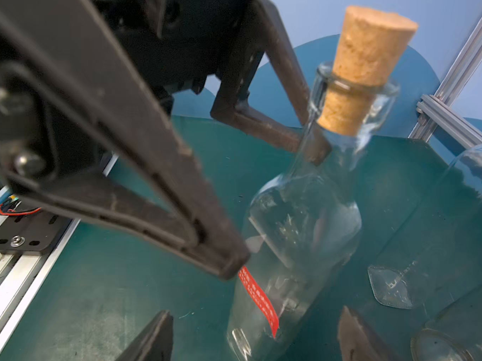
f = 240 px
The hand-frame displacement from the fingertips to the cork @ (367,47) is 38 mm to the right, 92 mm up and 31 mm forward.
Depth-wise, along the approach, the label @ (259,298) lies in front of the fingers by 48 mm.
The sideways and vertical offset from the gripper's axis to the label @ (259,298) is 4 mm to the right and 42 mm down.
